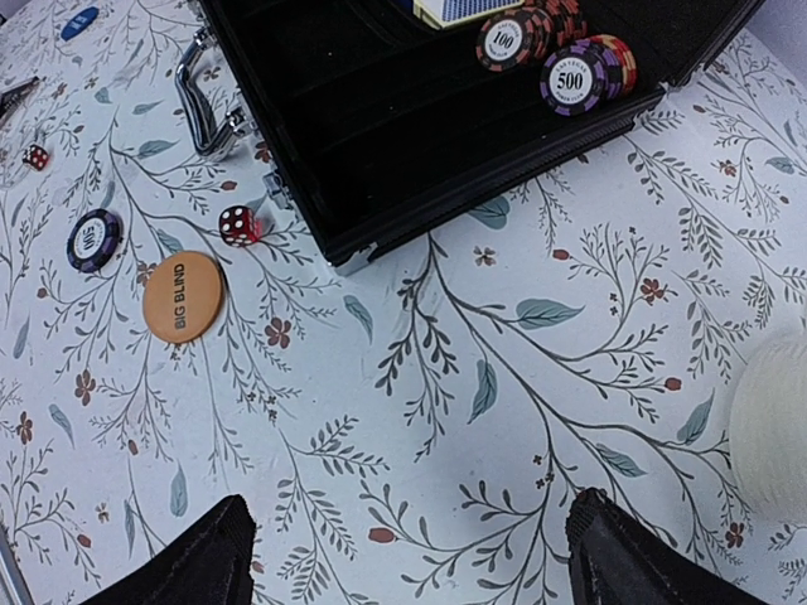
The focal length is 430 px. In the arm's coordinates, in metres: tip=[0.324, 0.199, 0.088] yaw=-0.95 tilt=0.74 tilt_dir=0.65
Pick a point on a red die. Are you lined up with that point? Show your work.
Red die: pixel (236, 221)
Where the gripper would land, going straight down: (417, 480)
Gap right in the picture ≈ -0.083 m
Gap up in the picture ≈ 0.118 m
Picture right, in the arm's axes = (cos(yaw), sin(yaw)) = (cos(-0.95), sin(-0.95)) = (0.582, -0.813)
Picture up, in the arm's axes = (-sin(yaw), cos(yaw)) = (0.813, 0.582)
Move = gap right × picture right + gap up × picture up = -0.083 × (0.582, -0.813) + 0.118 × (0.813, 0.582) = (0.048, 0.136) m
New position = tip + move = (0.324, 0.199) + (0.048, 0.136) = (0.372, 0.335) m
Length of the move = √(0.048² + 0.136²) = 0.144 m
Lined up (within 0.02 m)? 0.144 ≥ 0.02, so no
